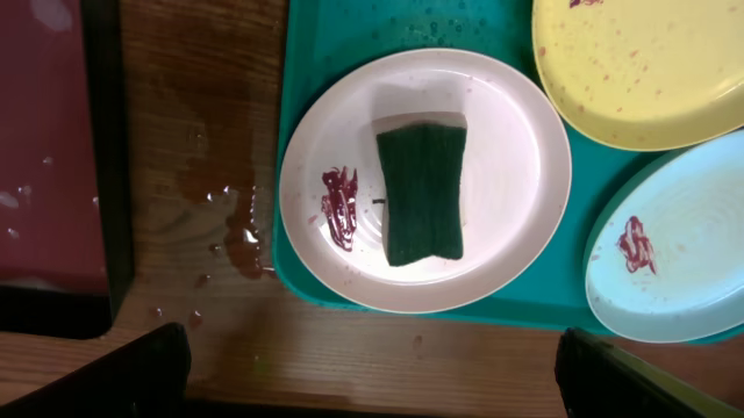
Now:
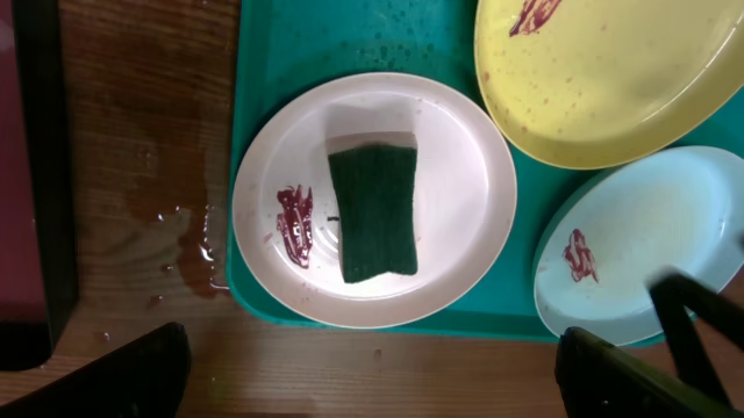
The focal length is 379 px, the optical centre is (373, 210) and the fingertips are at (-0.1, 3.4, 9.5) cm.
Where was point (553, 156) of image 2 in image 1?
[613, 136]
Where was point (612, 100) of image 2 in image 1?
[682, 75]
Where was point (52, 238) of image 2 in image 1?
[113, 216]
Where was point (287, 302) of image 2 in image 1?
[331, 284]
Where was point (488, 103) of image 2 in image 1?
[544, 80]
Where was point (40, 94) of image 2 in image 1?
[101, 76]
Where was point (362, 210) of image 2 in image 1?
[409, 192]
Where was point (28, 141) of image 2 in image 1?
[92, 121]
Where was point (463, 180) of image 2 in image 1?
[513, 162]
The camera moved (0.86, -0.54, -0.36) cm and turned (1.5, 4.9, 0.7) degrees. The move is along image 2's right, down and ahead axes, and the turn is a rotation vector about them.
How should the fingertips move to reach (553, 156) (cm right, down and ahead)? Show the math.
In image 1: (613, 136)
Lens distortion: small
With the camera's turn undone = (613, 136) rotated by (-1.5, -4.9, -0.7) degrees = (568, 147)
Disparity in x = 568 - 553 = 15 px
Pixels from centre = 568 - 373 = 195 px
Depth = (focal length * move right - pixels from centre * move ahead) / disparity = (379 * 0.86 - 195 * (-0.36)) / 15 = (325.94 - (-70.2)) / 15 = 396.14 / 15 = 26.4 cm
Right of the camera ≈ 12.7 cm
Down from the camera ≈ -3.8 cm
Offset = (right, down, depth) - fingertips = (12.7, -3.8, 26.4) - (-0.1, 3.4, 9.5) = (12.8, -7.2, 16.9) cm
Between the fingers? no
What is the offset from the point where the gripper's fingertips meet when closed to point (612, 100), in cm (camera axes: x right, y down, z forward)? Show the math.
In image 1: (682, 75)
Lens distortion: small
With the camera's turn undone = (682, 75) rotated by (-1.5, -4.9, -0.7) degrees = (628, 91)
Disparity in x = 628 - 612 = 16 px
Pixels from centre = 628 - 373 = 255 px
Depth = (focal length * move right - pixels from centre * move ahead) / disparity = (379 * 0.86 - 255 * (-0.36)) / 16 = (325.94 - (-91.8)) / 16 = 417.74 / 16 = 26.1 cm
Right of the camera ≈ 16.6 cm
Down from the camera ≈ -7.7 cm
Offset = (right, down, depth) - fingertips = (16.6, -7.7, 26.1) - (-0.1, 3.4, 9.5) = (16.7, -11.1, 16.6) cm
Between the fingers? no
